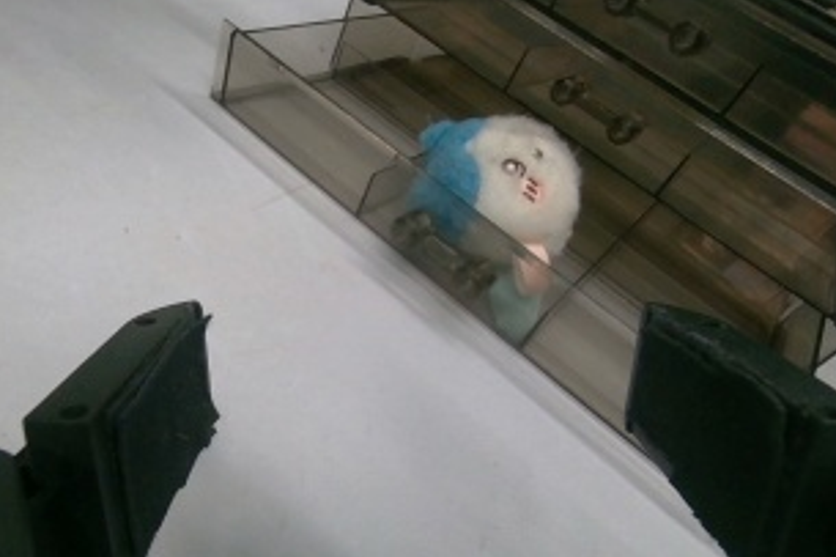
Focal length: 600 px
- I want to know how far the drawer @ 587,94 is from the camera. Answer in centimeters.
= 21.8
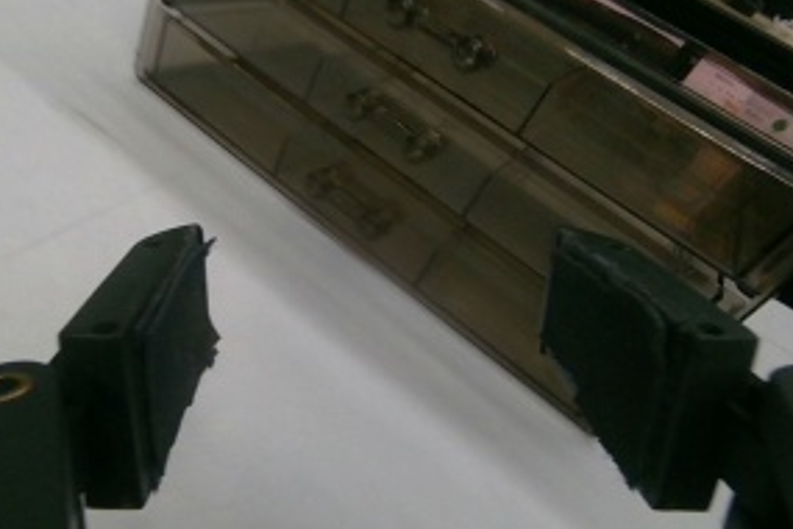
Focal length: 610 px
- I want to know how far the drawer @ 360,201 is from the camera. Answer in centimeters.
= 22.6
